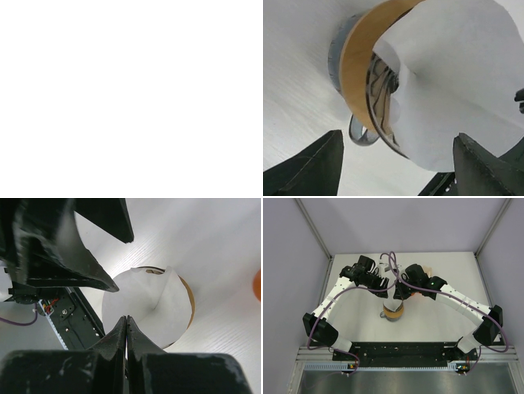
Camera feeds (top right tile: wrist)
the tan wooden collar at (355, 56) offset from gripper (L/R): 3.1 cm to the left.
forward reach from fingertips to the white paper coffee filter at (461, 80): 5.9 cm.
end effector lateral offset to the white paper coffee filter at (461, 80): 4.3 cm to the right.
